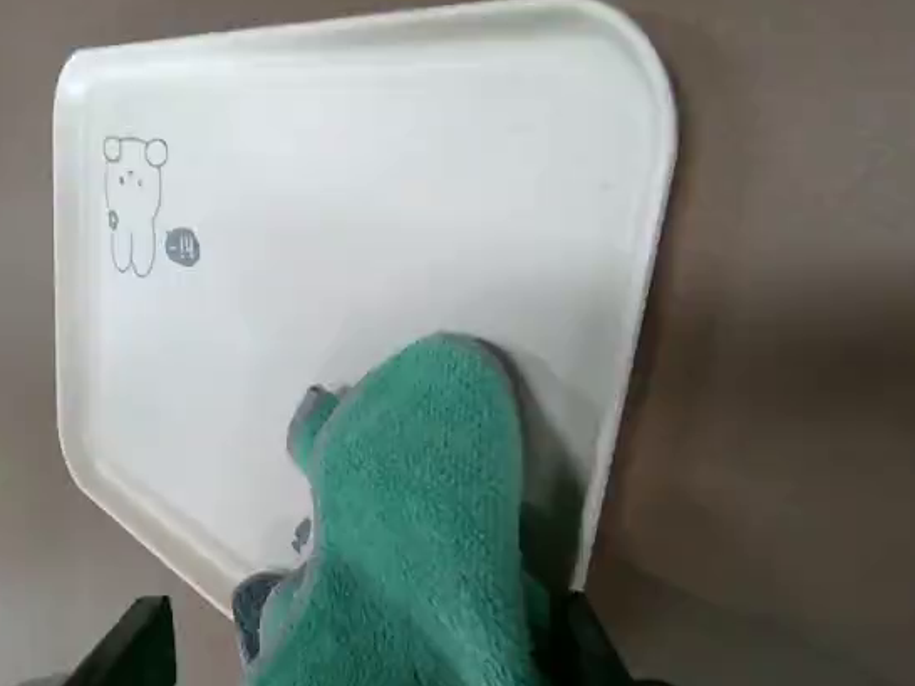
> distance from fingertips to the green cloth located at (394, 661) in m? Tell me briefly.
My estimate: 0.016 m.
